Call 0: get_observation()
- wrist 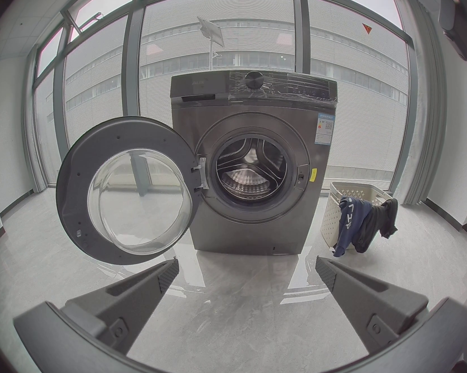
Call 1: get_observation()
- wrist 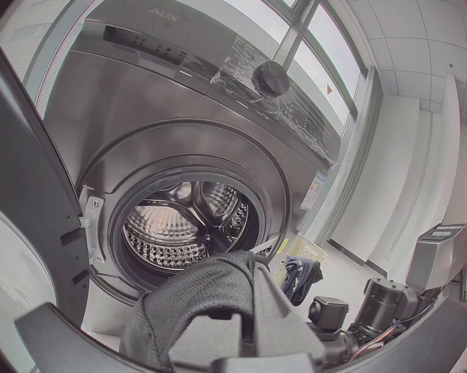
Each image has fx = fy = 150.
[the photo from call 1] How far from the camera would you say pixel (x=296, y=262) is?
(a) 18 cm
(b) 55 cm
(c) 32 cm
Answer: b
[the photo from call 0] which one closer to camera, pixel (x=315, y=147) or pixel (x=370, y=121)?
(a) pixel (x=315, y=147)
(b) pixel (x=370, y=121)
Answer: a
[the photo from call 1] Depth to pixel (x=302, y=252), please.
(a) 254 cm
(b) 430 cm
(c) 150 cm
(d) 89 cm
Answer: d
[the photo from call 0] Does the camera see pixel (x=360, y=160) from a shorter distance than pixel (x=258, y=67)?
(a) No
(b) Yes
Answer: a
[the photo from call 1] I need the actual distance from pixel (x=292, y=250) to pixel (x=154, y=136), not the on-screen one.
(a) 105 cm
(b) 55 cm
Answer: a
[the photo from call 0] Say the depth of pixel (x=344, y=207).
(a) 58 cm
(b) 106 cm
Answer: a
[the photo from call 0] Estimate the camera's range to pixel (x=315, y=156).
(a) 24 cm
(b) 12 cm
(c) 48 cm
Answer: c
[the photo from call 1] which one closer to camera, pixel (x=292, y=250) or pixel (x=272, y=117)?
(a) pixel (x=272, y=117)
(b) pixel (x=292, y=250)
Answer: a
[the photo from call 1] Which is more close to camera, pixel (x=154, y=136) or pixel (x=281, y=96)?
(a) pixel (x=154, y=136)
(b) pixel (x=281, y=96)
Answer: a
